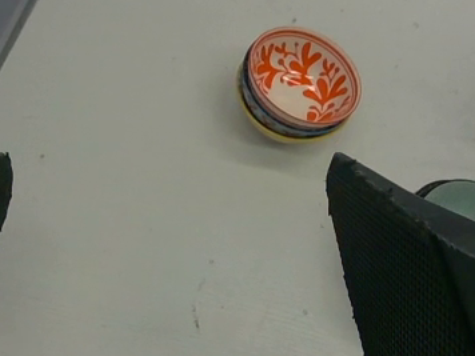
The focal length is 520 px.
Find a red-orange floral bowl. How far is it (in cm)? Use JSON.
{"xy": [307, 82], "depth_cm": 55.0}
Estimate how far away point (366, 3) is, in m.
0.683
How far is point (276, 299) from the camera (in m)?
0.460
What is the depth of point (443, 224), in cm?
9.2
